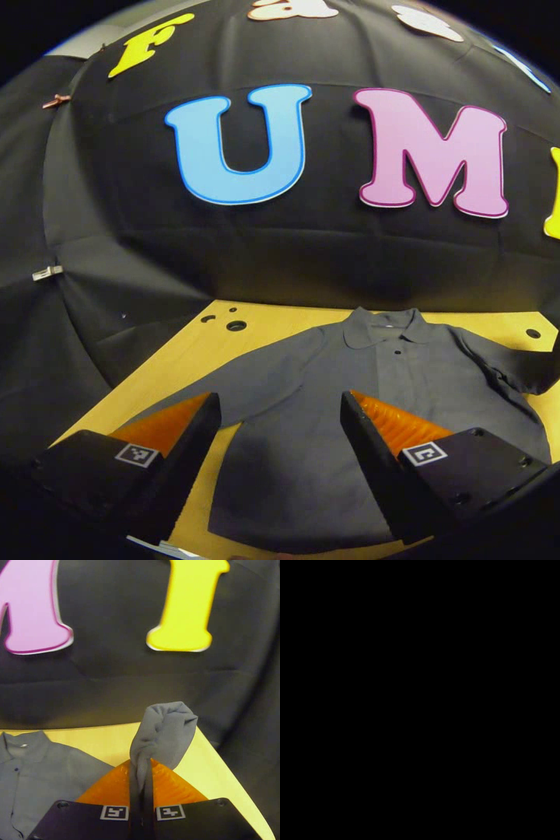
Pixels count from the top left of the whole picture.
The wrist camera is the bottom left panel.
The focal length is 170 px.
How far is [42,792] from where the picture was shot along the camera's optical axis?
0.279 metres

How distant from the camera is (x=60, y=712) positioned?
443 millimetres

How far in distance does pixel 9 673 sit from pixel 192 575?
492 mm

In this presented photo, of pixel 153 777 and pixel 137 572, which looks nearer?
pixel 153 777

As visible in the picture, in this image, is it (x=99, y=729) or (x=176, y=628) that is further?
(x=99, y=729)

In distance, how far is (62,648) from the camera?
305 millimetres

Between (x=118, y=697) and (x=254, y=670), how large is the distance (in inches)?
18.90

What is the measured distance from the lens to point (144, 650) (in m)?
0.362

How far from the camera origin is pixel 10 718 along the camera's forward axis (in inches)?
16.41

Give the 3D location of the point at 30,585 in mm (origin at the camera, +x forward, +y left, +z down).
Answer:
(185, 207, -239)

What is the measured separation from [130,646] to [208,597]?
0.764ft

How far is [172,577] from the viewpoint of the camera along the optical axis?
0.248m

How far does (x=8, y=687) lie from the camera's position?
328 mm

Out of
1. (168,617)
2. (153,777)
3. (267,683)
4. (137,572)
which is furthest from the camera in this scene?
(267,683)

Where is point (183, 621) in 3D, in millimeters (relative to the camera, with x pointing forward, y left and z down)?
(328, -100, -201)

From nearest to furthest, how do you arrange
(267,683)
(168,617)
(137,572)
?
(137,572), (168,617), (267,683)

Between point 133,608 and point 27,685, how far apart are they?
1.059 ft

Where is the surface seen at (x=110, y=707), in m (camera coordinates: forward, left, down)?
(0.477, 0.087, 0.027)

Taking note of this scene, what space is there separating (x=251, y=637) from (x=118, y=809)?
571 mm

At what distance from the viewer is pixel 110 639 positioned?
32.3 cm

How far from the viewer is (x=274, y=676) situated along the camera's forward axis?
42.4 centimetres

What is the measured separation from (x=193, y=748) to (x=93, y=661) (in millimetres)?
382
